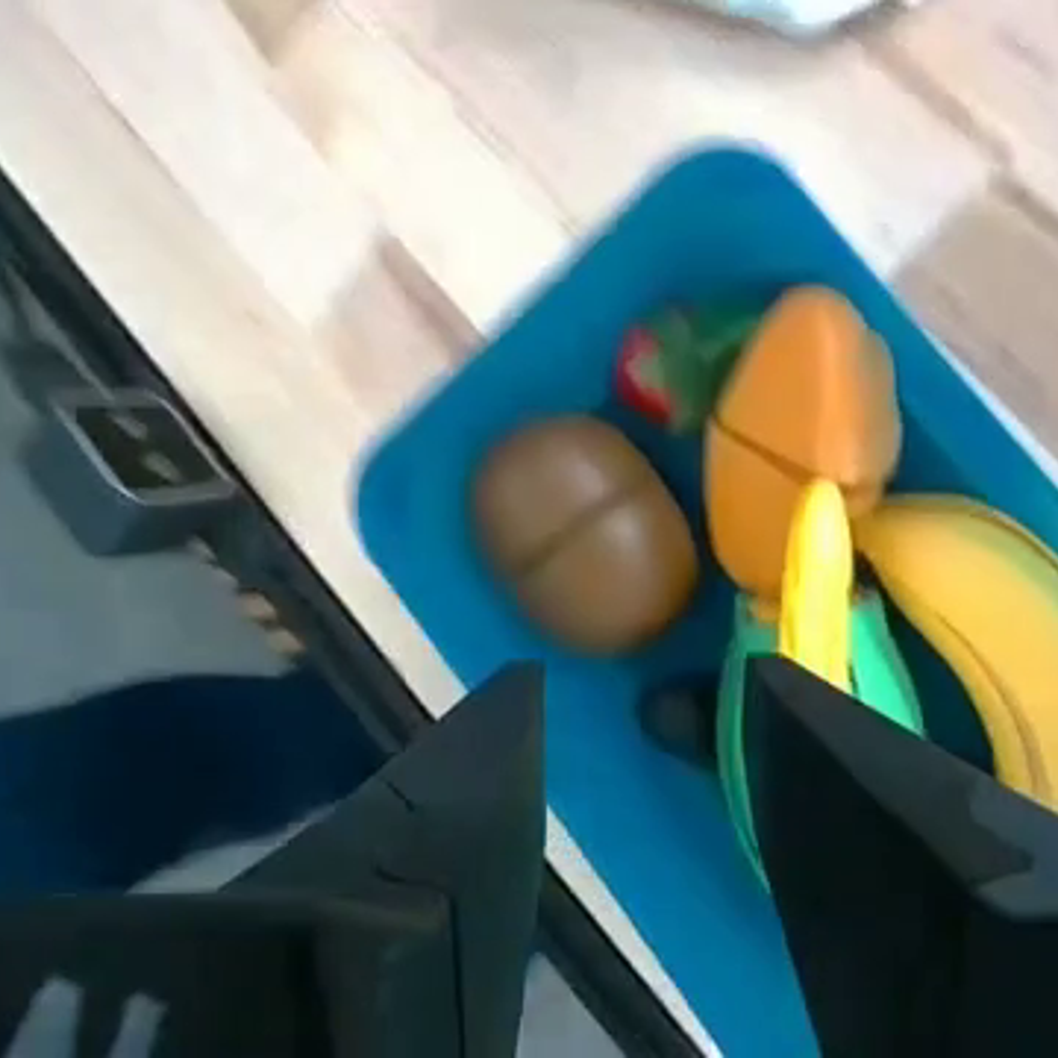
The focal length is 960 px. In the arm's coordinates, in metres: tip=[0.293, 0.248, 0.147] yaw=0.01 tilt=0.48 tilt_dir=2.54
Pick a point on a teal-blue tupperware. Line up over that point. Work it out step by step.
Teal-blue tupperware: pixel (489, 442)
Where the gripper would land: (804, 577)
Error right in the image ≈ -0.079 m
Error up in the image ≈ 0.029 m
Image right, in the arm's axes = (cos(yaw), sin(yaw)) = (cos(0.01), sin(0.01)) = (1.000, 0.010)
Image up, in the arm's axes = (-sin(yaw), cos(yaw)) = (-0.010, 1.000)
Move = error right × image right + error up × image up = -0.079 × (1.000, 0.010) + 0.029 × (-0.010, 1.000) = (-0.079, 0.028) m
New position = tip + move = (0.293, 0.248) + (-0.079, 0.028) = (0.214, 0.276) m
Distance to move = √((-0.079)² + 0.028²) = 0.084 m
Lined up before the move (within 0.02 m)? 0.084 ≥ 0.02, so no
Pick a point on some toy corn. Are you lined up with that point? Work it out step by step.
Toy corn: pixel (812, 574)
Where the gripper would land: (804, 577)
Error right in the image ≈ 0.001 m
Error up in the image ≈ 0.000 m
Image right, in the arm's axes = (cos(yaw), sin(yaw)) = (cos(0.01), sin(0.01)) = (1.000, 0.010)
Image up, in the arm's axes = (-sin(yaw), cos(yaw)) = (-0.010, 1.000)
Move = error right × image right + error up × image up = 0.001 × (1.000, 0.010) + 0.000 × (-0.010, 1.000) = (0.001, 0.000) m
New position = tip + move = (0.293, 0.248) + (0.001, 0.000) = (0.294, 0.248) m
Distance to move = √(0.001² + 0.000²) = 0.001 m
Lined up (within 0.02 m)? 0.001 < 0.02, so yes
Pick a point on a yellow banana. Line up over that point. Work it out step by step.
Yellow banana: pixel (1033, 662)
Where the gripper would land: (804, 577)
Error right in the image ≈ 0.047 m
Error up in the image ≈ -0.019 m
Image right, in the arm's axes = (cos(yaw), sin(yaw)) = (cos(0.01), sin(0.01)) = (1.000, 0.010)
Image up, in the arm's axes = (-sin(yaw), cos(yaw)) = (-0.010, 1.000)
Move = error right × image right + error up × image up = 0.047 × (1.000, 0.010) + (-0.019) × (-0.010, 1.000) = (0.047, -0.019) m
New position = tip + move = (0.293, 0.248) + (0.047, -0.019) = (0.340, 0.229) m
Distance to move = √(0.047² + (-0.019)²) = 0.051 m
Lined up before the move (within 0.02 m)? 0.051 ≥ 0.02, so no
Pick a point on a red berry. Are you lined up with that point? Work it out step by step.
Red berry: pixel (642, 368)
Where the gripper would land: (804, 577)
Error right in the image ≈ -0.042 m
Error up in the image ≈ 0.046 m
Image right, in the arm's axes = (cos(yaw), sin(yaw)) = (cos(0.01), sin(0.01)) = (1.000, 0.010)
Image up, in the arm's axes = (-sin(yaw), cos(yaw)) = (-0.010, 1.000)
Move = error right × image right + error up × image up = -0.042 × (1.000, 0.010) + 0.046 × (-0.010, 1.000) = (-0.042, 0.046) m
New position = tip + move = (0.293, 0.248) + (-0.042, 0.046) = (0.251, 0.294) m
Distance to move = √((-0.042)² + 0.046²) = 0.062 m
Lined up (within 0.02 m)? 0.062 ≥ 0.02, so no
